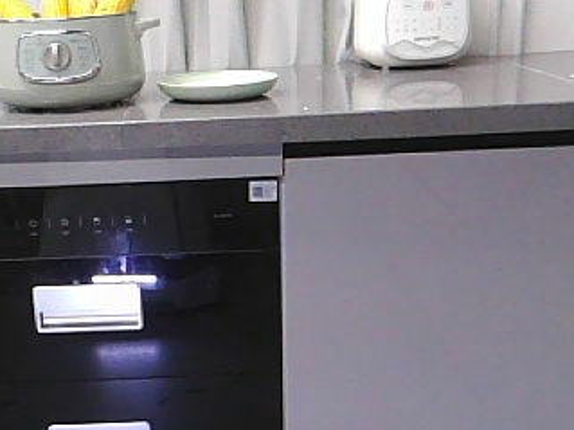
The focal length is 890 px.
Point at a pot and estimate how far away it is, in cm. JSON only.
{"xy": [69, 60], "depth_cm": 129.9}
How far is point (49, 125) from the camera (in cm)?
126.6
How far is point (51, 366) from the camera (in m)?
1.390
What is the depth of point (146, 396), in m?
1.408
